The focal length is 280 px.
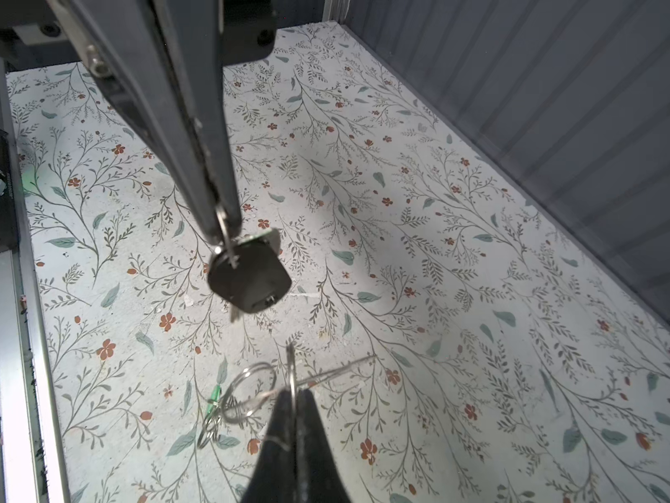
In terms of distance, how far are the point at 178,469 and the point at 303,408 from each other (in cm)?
25.9

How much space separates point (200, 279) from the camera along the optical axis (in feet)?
1.089

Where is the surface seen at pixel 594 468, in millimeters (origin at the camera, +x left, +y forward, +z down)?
(-272, 349, 216)

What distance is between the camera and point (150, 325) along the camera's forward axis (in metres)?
0.294

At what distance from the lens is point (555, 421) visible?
1.188 feet

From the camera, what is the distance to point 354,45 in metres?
0.680

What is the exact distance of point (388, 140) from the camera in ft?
1.761

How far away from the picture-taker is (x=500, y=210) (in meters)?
0.512

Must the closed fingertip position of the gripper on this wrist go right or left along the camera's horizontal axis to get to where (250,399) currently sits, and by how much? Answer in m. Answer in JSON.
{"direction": "left", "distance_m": 0.076}

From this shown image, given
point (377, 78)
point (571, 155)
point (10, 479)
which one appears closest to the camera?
point (10, 479)

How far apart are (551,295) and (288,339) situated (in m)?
0.382

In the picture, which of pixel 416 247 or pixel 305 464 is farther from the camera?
pixel 416 247

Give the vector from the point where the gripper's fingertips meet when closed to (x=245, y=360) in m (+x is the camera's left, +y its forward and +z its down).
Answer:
(0.086, 0.210, 0.064)

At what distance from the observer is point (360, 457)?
0.293m

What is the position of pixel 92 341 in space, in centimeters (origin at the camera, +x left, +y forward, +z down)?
(26.0, 27.2, 9.1)

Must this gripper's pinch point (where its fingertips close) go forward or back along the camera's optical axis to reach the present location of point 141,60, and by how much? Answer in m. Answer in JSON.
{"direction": "back", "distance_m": 0.041}

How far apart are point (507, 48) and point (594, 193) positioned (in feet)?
0.857

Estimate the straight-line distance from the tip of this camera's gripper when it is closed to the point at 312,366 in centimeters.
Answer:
23.8

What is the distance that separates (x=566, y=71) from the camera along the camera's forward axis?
0.471 m

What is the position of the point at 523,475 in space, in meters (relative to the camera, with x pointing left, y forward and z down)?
(-0.189, 0.326, 0.215)

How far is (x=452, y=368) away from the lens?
36.1 cm

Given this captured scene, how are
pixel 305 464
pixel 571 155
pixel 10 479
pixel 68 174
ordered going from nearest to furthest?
pixel 305 464 < pixel 10 479 < pixel 68 174 < pixel 571 155

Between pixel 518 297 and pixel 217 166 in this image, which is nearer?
pixel 217 166

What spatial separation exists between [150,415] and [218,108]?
309mm

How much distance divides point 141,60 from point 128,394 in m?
0.317

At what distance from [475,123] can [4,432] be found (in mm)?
799

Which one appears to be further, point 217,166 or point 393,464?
point 393,464
